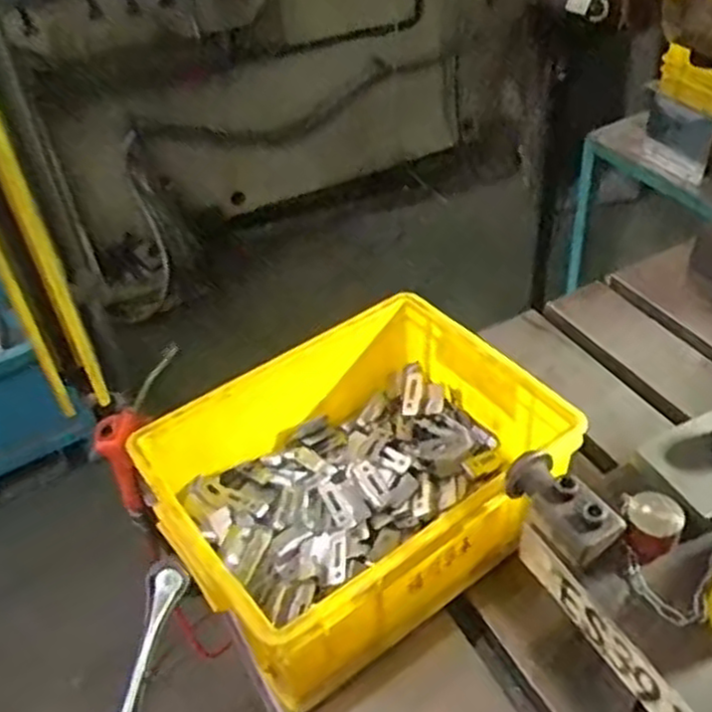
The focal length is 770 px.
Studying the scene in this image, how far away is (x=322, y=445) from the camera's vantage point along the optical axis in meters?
0.800

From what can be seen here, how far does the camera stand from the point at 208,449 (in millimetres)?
745

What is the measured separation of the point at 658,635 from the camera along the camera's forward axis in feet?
1.706

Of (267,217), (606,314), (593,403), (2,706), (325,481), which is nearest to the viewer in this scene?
(325,481)

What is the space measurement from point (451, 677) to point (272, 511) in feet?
0.694

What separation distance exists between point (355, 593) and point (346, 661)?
0.104 m

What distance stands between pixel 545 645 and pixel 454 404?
0.265 meters

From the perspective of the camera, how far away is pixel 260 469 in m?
0.774

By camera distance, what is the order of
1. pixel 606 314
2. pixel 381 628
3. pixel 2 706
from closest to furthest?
pixel 381 628 < pixel 606 314 < pixel 2 706

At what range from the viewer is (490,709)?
24.64 inches

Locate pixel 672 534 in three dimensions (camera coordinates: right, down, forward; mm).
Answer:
(231, 130, 557)

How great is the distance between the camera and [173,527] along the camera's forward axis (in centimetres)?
62.8

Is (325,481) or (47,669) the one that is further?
(47,669)

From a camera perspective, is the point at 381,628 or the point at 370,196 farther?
the point at 370,196

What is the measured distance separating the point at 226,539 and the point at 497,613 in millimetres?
249

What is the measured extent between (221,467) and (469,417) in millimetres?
261

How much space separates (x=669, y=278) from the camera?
3.289 ft

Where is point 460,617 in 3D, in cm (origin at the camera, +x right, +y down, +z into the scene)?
(9.5, 23.7, 70.0)

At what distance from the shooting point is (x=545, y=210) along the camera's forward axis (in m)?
1.991

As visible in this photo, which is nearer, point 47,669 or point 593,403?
point 593,403

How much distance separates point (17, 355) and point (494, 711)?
1.575 meters

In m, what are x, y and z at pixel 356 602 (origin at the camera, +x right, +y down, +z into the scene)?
(0.000, 0.183, 0.575)

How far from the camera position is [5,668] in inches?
75.49
